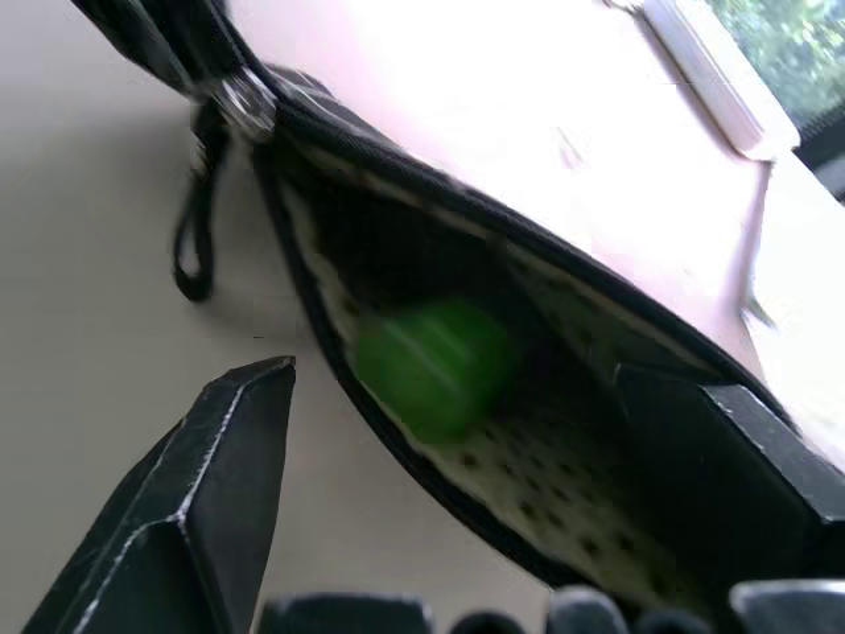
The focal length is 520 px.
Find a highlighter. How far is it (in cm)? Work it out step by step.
Location: (436, 362)
Edges: (387, 406), (478, 308)
Size in the image = √((478 − 387)² + (406 − 308)²) = 134 px
True size ≈ 3.2 cm
Distance = focal length × true size / size in the image = 520 × 3.2 / 134 = 12.4 cm
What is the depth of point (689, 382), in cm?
7.8
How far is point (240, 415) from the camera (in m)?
0.074
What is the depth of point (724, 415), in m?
0.069
